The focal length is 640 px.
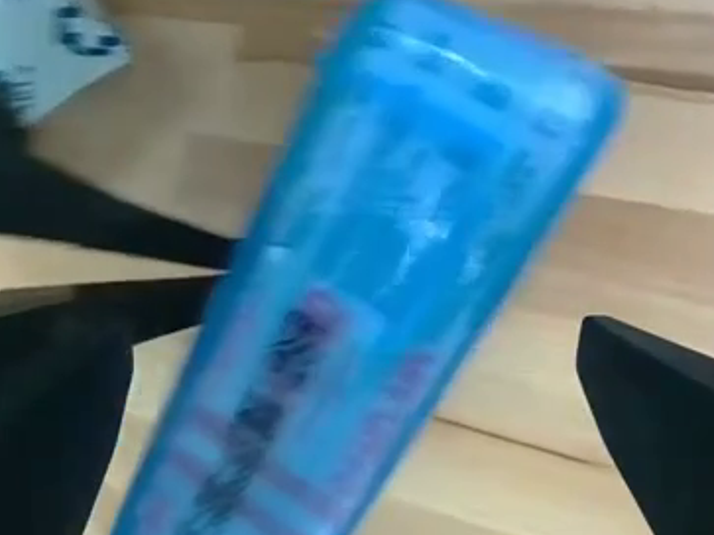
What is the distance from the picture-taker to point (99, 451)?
91 millimetres

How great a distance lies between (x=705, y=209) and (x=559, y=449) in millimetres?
99

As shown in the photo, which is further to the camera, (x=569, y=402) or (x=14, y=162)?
(x=569, y=402)

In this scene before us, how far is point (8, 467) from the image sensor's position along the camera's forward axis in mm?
67

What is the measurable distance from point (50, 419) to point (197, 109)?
0.198 m

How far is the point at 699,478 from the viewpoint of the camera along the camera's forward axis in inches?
3.34

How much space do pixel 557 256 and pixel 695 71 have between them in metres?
0.072

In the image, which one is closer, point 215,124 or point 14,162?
point 14,162

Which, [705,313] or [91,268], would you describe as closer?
[705,313]

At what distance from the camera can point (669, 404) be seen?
9.0 centimetres

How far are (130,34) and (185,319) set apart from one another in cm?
16.6

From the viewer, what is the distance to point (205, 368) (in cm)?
11.7

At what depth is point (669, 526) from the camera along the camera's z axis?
0.091 metres

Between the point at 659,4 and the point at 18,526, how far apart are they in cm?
21.8

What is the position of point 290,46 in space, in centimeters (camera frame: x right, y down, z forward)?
(-2.5, -8.3, 23.7)

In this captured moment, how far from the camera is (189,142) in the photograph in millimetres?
258

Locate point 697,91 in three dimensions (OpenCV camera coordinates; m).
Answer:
(0.106, -0.055, 0.205)

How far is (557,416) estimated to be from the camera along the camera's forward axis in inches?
9.53

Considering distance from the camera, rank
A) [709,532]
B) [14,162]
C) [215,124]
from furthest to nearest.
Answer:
1. [215,124]
2. [14,162]
3. [709,532]

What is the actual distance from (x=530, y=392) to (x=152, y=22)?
0.206 meters

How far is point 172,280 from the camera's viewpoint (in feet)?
0.456

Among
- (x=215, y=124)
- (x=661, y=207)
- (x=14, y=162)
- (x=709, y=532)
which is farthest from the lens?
(x=215, y=124)

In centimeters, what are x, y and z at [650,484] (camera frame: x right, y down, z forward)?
(4.1, 3.1, 9.5)
